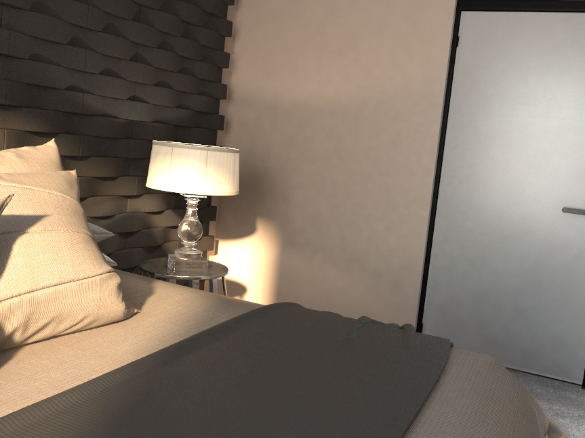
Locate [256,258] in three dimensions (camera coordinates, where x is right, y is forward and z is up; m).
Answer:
(-0.24, 4.07, -0.27)

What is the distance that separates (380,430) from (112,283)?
0.83 metres

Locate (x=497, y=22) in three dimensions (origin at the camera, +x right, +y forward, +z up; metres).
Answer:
(1.16, 3.30, 1.12)

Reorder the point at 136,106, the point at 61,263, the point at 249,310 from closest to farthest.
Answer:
the point at 61,263 → the point at 249,310 → the point at 136,106

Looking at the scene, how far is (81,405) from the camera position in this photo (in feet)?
3.82

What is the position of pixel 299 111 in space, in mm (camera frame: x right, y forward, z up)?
(46, 3849, 696)

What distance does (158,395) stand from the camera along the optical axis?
1232 millimetres

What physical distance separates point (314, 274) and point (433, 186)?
0.96 m

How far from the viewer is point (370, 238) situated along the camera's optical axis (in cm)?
369

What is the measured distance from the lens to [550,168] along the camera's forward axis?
3223 mm

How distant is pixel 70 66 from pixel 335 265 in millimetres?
1917

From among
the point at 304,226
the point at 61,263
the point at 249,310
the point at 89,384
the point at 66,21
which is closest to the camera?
the point at 89,384

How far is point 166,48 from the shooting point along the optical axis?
11.1 feet

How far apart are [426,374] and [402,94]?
7.64 feet

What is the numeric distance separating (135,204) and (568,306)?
2462mm

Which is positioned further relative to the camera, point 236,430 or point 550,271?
point 550,271

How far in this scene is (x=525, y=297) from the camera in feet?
10.9

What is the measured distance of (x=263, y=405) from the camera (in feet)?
4.04

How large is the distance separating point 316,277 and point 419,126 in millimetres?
1164

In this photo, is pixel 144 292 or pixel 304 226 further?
pixel 304 226

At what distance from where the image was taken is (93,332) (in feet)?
5.32

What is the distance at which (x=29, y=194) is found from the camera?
5.20ft

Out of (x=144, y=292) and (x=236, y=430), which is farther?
(x=144, y=292)
